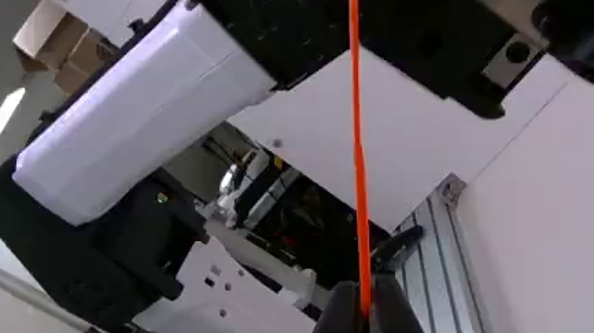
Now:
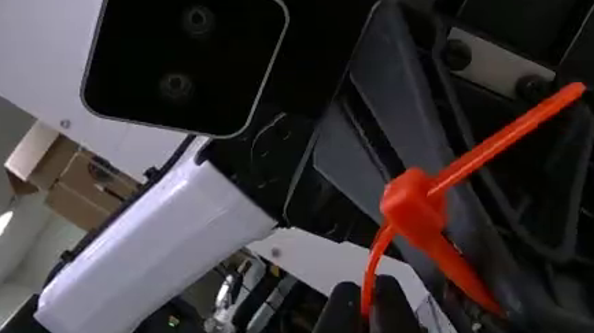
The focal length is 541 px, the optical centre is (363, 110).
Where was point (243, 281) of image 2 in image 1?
[246, 171]
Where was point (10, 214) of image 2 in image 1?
[22, 91]
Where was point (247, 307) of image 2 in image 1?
[249, 195]
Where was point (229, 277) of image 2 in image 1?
[233, 166]
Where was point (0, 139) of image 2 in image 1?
[8, 15]
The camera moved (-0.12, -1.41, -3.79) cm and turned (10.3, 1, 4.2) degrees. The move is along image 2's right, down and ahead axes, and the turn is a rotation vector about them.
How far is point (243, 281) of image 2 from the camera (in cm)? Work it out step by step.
In image 1: (246, 171)
Lens distortion: small
Without the rotation = (246, 171) rotated by (-10.3, -1, -4.2) degrees = (240, 282)
Parallax in x = 240 - 243 = -3 px, too small to triangulate
Depth ≈ 193.6 cm
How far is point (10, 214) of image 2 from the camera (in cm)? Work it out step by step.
In image 1: (22, 91)
Lens distortion: small
Without the rotation = (22, 91) rotated by (-10.3, -1, -4.2) degrees = (7, 215)
Parallax in x = 7 - 10 = -3 px, too small to triangulate
Depth ≈ 402.4 cm
